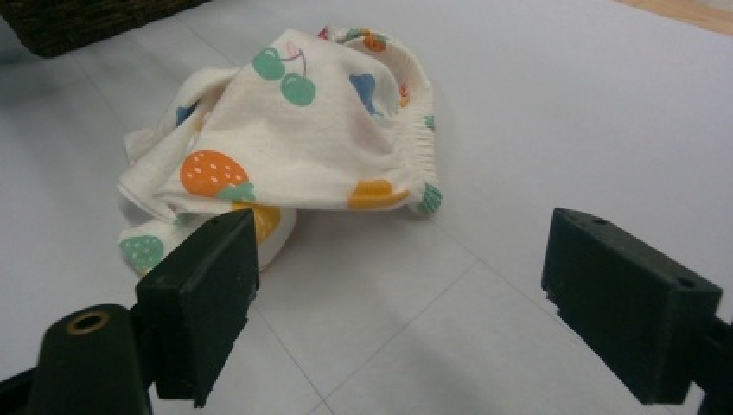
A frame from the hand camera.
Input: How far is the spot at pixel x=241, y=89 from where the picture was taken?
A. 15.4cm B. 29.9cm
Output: A.
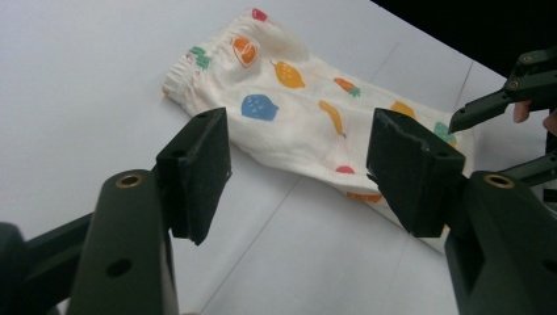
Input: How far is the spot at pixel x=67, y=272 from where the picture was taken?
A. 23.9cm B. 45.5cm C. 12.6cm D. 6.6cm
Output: D.
